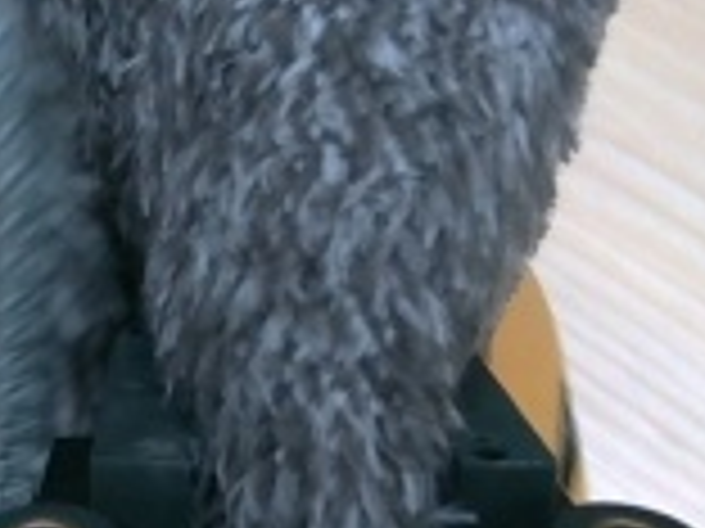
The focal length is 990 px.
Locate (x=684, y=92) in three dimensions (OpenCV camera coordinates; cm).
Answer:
(9.3, -4.9, 30.2)

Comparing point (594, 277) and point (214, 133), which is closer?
point (214, 133)

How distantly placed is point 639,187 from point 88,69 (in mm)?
216

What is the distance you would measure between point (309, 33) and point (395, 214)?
17 mm

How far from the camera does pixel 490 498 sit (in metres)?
0.077

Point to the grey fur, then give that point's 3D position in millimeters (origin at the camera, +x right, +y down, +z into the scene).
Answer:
(305,74), at (-4, -15, 79)

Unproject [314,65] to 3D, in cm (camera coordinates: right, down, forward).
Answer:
(-0.3, -1.6, 7.9)

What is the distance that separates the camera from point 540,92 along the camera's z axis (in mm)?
82

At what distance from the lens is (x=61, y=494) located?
81 mm

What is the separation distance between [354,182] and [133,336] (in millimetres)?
29

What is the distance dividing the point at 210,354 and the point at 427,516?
0.066 ft

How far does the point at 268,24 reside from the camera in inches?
3.19

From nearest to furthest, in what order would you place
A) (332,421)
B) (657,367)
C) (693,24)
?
(332,421), (657,367), (693,24)

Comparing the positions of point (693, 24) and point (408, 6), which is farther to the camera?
point (693, 24)

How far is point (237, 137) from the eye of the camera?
0.079 metres

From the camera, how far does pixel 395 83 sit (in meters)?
0.079

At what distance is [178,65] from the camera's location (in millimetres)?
83

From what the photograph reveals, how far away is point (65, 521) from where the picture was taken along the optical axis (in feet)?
0.232
